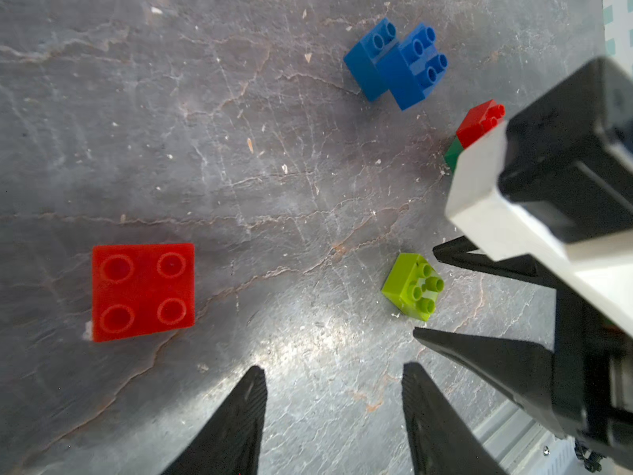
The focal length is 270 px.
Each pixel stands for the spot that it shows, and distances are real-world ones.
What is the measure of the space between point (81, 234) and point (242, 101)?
3.54 inches

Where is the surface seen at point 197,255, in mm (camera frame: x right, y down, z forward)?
(-56, 8, 130)

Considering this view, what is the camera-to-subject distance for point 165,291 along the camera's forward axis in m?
0.10

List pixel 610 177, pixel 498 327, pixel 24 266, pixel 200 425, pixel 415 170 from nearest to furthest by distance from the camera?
pixel 610 177 → pixel 24 266 → pixel 200 425 → pixel 415 170 → pixel 498 327

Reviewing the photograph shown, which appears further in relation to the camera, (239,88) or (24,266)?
(239,88)

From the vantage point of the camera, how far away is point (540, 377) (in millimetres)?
116

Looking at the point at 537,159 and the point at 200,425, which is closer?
the point at 537,159

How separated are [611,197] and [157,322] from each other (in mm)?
147

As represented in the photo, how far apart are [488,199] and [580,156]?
23mm

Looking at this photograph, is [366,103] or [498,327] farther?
[498,327]

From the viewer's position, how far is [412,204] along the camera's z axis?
0.20 m

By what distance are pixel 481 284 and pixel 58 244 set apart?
0.29m

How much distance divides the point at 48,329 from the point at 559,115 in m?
0.18

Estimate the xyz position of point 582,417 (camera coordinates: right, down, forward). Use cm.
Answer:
(10.5, 6.6, 9.9)

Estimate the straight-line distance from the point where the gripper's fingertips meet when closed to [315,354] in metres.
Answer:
0.06

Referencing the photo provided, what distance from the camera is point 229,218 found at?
0.14 m

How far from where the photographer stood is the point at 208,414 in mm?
131

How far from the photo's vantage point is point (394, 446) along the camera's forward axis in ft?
0.61

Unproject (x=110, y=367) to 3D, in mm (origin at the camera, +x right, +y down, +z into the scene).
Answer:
(-83, 49, 114)

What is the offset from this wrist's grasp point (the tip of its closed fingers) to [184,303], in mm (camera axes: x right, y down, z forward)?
(-57, -24, 11)

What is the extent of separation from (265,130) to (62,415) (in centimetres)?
14.1

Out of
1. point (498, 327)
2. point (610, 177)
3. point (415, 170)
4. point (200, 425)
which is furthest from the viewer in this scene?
point (498, 327)

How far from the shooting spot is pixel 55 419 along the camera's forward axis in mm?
106

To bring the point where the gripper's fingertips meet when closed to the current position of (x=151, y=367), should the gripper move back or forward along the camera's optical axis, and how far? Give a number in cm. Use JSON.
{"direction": "forward", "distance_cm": 2.4}

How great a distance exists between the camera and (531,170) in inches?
2.81

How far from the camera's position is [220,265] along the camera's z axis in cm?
13.4

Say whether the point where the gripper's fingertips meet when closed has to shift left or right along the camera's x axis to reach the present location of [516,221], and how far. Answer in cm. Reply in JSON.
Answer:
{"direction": "right", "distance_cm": 5.4}
